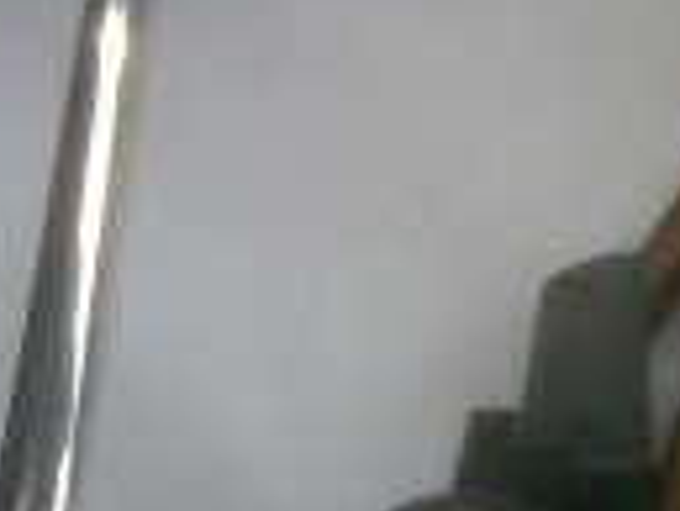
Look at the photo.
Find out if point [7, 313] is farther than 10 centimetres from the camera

yep

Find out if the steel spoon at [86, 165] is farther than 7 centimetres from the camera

yep

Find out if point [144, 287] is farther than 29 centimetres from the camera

nope

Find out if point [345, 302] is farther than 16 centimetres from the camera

nope

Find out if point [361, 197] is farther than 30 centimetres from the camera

nope

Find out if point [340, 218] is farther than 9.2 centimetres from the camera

yep

